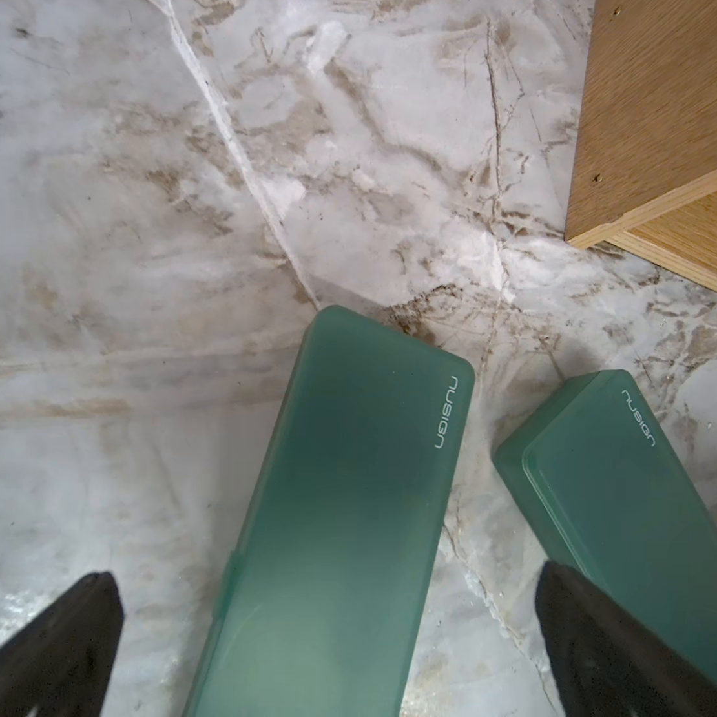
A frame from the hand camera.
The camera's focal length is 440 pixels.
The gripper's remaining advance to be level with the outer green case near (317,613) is 0.026m.
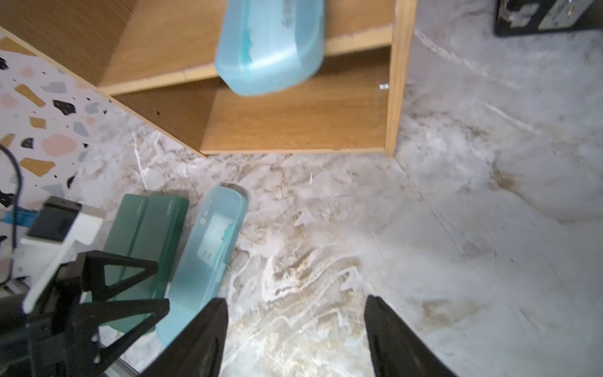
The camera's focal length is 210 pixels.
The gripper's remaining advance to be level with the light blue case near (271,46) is 0.087m.
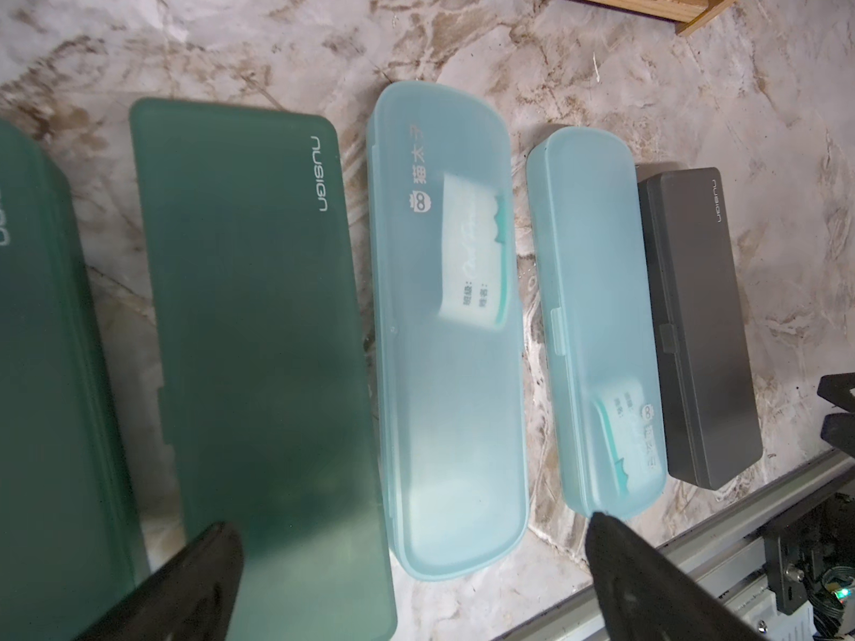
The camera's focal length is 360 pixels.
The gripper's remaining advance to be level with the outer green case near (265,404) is 0.041m.
